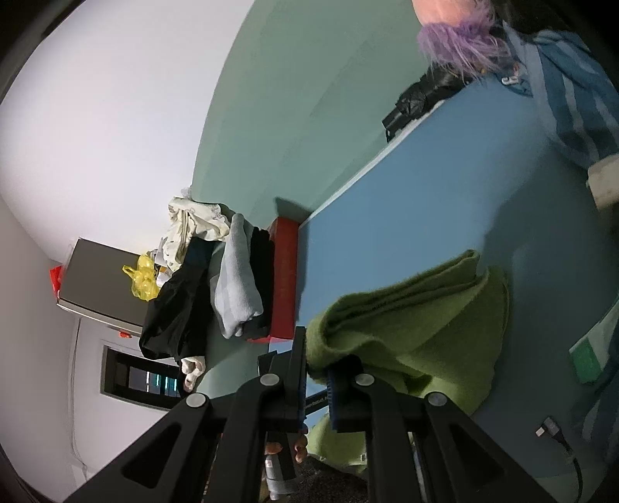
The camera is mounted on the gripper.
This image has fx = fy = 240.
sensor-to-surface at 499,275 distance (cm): 17
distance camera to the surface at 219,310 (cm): 62
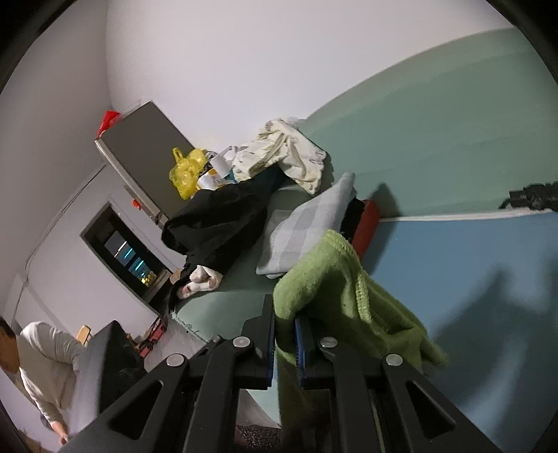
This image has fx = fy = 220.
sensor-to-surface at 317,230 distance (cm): 47
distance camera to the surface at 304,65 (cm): 51
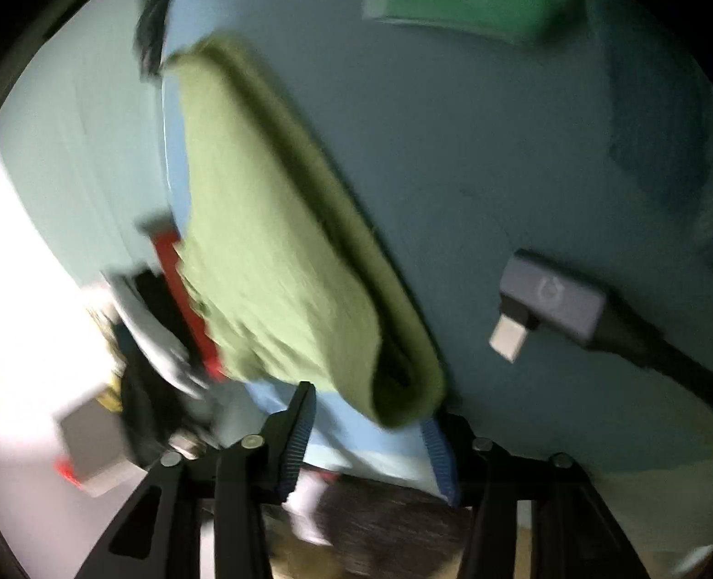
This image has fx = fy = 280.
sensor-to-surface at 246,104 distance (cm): 10
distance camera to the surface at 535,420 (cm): 7
